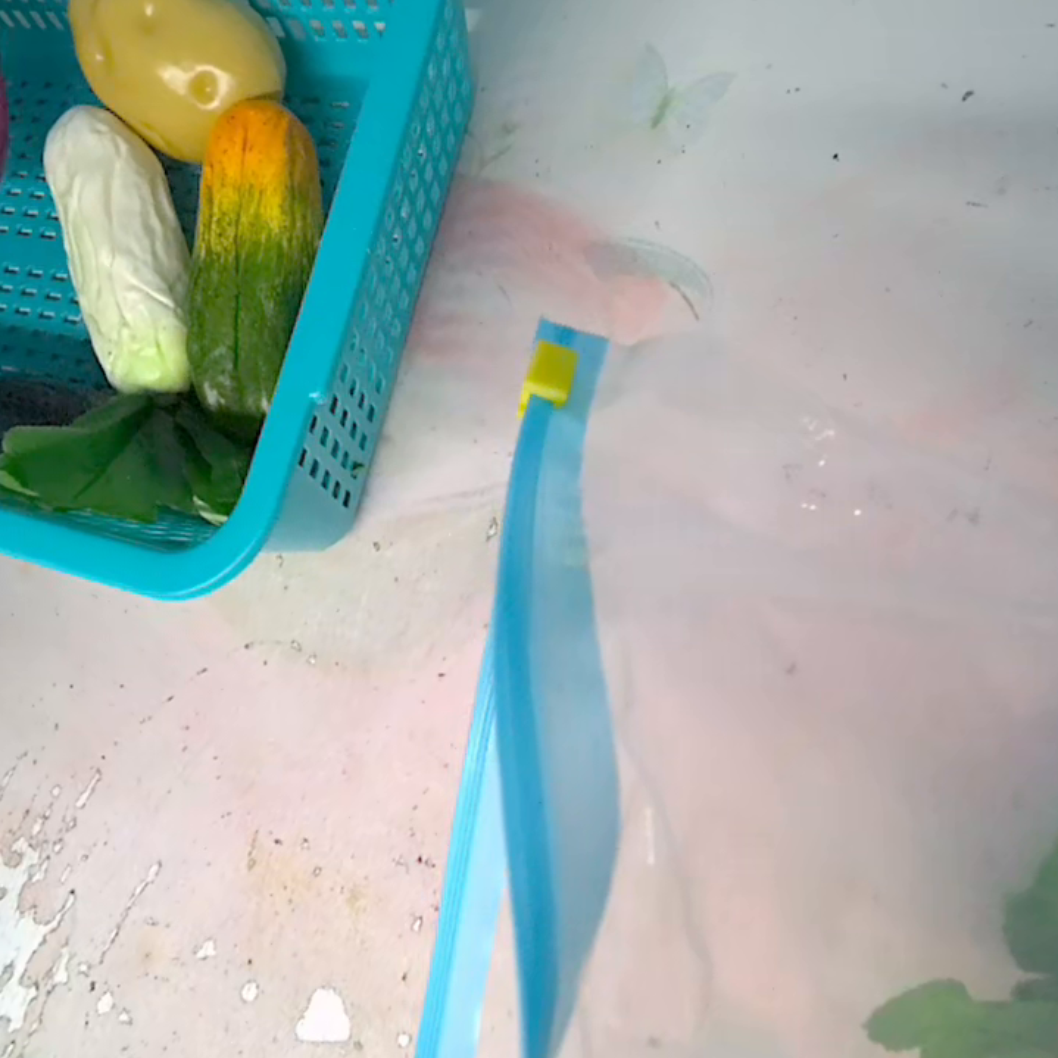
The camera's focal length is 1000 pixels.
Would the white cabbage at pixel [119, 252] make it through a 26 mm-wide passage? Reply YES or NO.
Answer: NO
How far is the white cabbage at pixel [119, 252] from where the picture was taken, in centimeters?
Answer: ~39.9 cm
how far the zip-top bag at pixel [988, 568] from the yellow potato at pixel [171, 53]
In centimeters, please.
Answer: ~35.7 cm
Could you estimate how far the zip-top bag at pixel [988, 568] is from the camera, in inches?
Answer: ~12.4 in
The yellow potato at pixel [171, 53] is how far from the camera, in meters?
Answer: ~0.399 m
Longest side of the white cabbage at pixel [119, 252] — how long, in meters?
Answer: ~0.123 m
